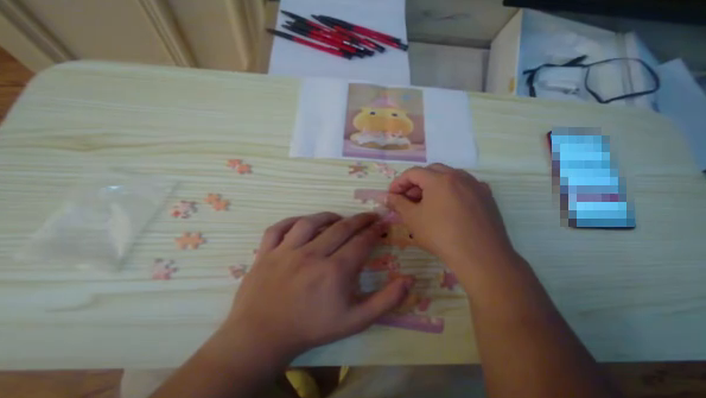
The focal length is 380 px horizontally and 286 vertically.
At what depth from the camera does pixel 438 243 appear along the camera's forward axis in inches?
11.86

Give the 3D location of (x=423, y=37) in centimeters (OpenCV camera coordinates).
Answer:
(15.5, -46.6, 76.7)

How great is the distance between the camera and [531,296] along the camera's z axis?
0.928 ft

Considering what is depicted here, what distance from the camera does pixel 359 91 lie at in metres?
0.45

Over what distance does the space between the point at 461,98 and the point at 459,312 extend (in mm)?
326

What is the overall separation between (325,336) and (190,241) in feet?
0.54

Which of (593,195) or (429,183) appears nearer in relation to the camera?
(429,183)

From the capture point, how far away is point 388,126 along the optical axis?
0.43 meters

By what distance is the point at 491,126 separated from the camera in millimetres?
446

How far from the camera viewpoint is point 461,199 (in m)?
0.30

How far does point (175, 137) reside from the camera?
0.39 meters

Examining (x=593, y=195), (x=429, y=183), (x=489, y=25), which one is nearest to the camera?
(x=429, y=183)

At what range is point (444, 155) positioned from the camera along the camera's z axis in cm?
42.1

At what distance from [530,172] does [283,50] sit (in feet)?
1.38

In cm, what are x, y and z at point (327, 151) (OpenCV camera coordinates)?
(-2.7, -6.9, 40.2)

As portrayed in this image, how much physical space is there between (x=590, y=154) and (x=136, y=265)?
0.51 metres

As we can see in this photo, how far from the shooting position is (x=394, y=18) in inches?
22.80

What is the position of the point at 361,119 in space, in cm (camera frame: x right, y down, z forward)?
(1.1, -12.3, 42.7)

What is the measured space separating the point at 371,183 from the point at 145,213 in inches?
8.49

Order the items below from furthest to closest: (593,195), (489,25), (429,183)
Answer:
(489,25)
(593,195)
(429,183)

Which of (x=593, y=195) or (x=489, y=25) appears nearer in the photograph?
(x=593, y=195)

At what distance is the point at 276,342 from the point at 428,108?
35.6 centimetres
